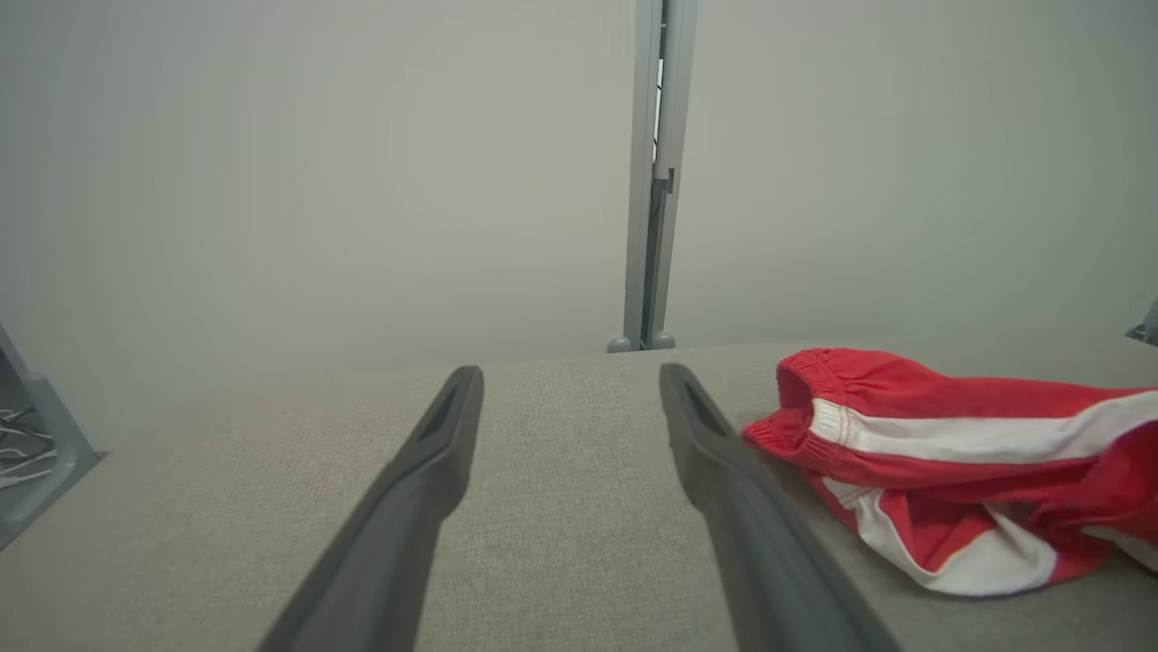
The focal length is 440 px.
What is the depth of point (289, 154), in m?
0.569
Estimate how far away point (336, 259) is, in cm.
64.0
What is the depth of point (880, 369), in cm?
23.7
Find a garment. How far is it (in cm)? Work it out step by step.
Position in the image: (982, 474)
Endpoints: (938, 591), (967, 378)
Size in pixels = √((967 − 938)² + (591 − 378)²) = 215 px
Real size ≈ 10.6 cm
Distance from the camera = focal length × real size / size in pixels = 440 × 10.6 / 215 = 21.7 cm
